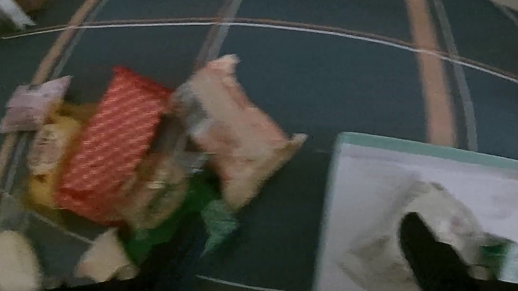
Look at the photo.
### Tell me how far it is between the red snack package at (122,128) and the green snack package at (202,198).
9.0 cm.

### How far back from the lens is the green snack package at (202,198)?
16.0 cm.

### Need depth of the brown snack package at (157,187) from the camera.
14.9 cm.

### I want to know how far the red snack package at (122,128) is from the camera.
18.3 cm.

